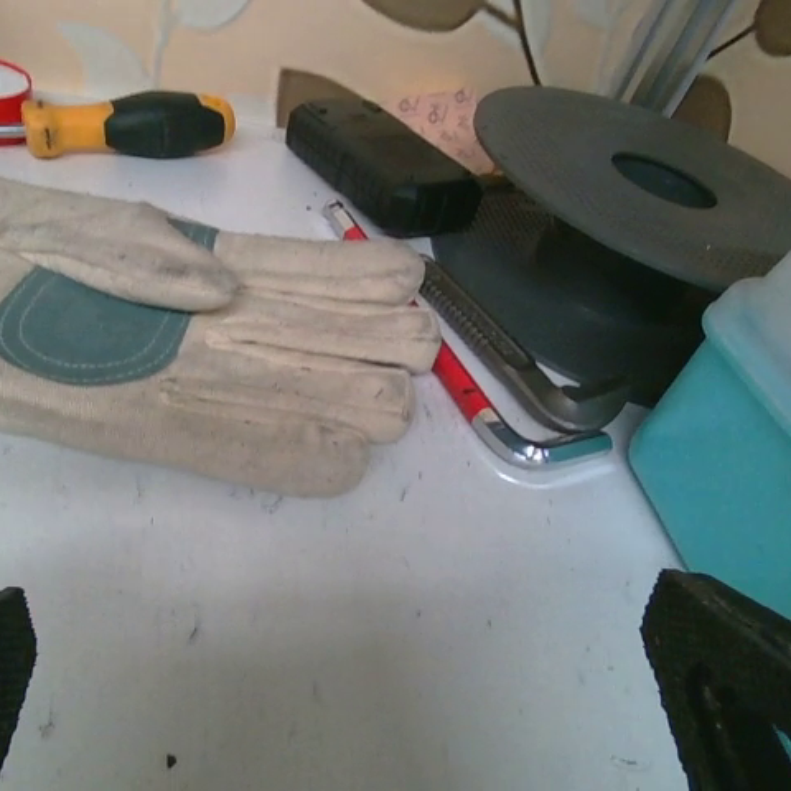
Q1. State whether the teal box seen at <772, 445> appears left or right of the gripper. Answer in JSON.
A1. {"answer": "right"}

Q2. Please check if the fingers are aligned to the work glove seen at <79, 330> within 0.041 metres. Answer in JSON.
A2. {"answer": false}

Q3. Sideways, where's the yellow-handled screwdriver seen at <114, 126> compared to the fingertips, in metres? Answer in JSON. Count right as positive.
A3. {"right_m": -0.112}

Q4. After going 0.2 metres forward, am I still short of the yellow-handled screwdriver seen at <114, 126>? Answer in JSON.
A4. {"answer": true}

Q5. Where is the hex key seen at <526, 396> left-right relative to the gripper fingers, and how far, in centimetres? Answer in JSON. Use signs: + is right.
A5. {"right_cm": 7.9}

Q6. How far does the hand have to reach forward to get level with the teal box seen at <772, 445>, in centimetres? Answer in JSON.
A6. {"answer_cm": 9.9}

